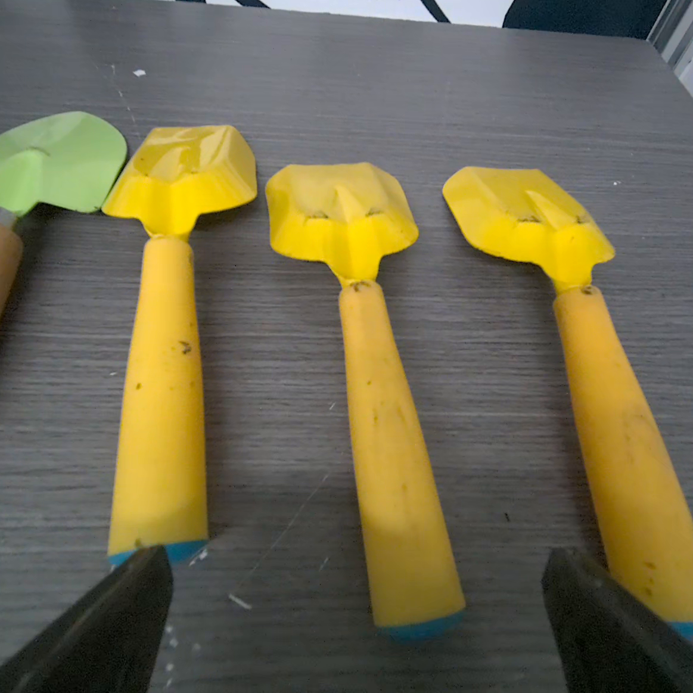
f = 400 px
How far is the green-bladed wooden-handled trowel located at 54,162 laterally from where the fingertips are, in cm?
14.9 cm to the left.

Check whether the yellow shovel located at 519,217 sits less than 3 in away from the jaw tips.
No.

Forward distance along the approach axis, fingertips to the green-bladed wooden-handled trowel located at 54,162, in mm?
137 mm.

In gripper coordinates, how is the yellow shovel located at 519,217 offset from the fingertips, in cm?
6.3 cm to the right, 5.4 cm up and 11.4 cm forward.

